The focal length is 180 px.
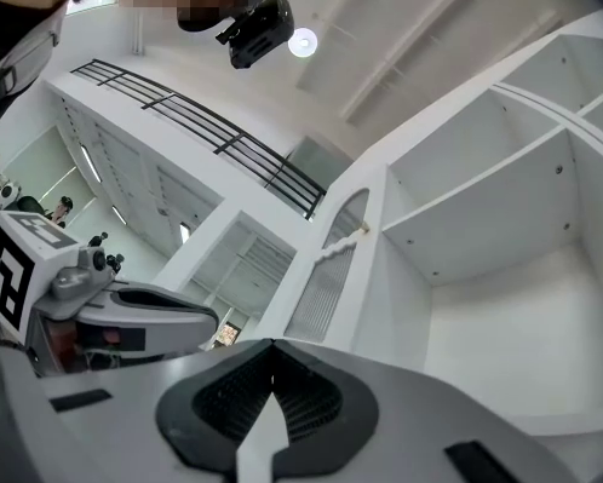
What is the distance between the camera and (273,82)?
308.3 centimetres

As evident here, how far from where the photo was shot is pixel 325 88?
319.5 cm

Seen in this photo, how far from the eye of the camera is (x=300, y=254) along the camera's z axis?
5.697ft

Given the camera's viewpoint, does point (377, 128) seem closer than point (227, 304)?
Yes

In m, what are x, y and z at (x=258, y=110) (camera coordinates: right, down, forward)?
(-0.731, -2.441, 2.955)

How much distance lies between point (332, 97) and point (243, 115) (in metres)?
1.888

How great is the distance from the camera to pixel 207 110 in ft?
7.496

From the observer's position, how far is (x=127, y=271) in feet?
13.120

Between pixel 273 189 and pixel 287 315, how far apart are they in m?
2.182

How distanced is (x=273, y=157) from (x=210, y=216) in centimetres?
147.3

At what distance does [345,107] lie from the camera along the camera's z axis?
132.72 inches

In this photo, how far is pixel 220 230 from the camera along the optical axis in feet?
5.336

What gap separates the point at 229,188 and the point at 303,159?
89.27 inches

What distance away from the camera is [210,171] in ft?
5.937

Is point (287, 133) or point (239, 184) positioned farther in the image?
point (287, 133)

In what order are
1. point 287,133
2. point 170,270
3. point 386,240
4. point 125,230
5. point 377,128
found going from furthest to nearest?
point 125,230 → point 377,128 → point 287,133 → point 170,270 → point 386,240

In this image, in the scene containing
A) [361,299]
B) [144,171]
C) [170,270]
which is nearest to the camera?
[361,299]

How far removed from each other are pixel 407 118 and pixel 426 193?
3.835 metres

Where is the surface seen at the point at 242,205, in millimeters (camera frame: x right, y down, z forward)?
(-614, -391, 1853)

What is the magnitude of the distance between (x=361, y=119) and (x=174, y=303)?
452.5cm

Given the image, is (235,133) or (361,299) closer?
(361,299)

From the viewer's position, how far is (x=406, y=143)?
1.180 meters

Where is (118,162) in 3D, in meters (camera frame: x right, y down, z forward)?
(-3.356, -1.566, 2.299)
